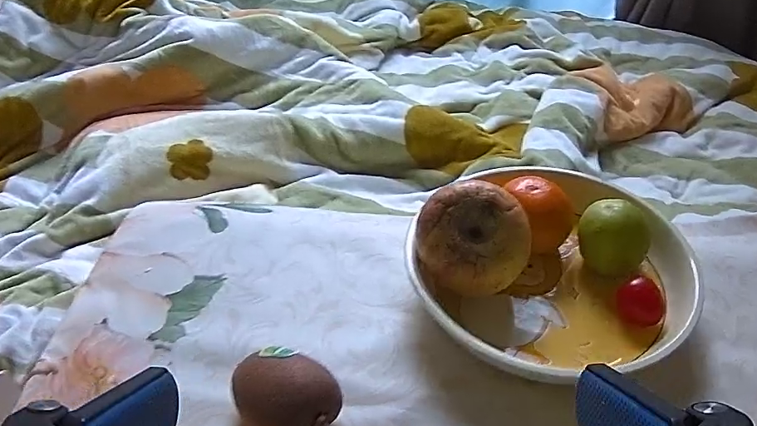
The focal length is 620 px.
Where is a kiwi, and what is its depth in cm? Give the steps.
Position in the image: (284, 391)
Opposite edges: (232, 392), (341, 392)
Span in pixels = 341 - 232 = 109 px
Real span ≈ 5.7 cm
Distance = focal length × real span / span in pixels = 620 × 5.7 / 109 = 32.4 cm
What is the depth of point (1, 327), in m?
0.609
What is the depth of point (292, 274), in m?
0.421
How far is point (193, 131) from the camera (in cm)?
83.1
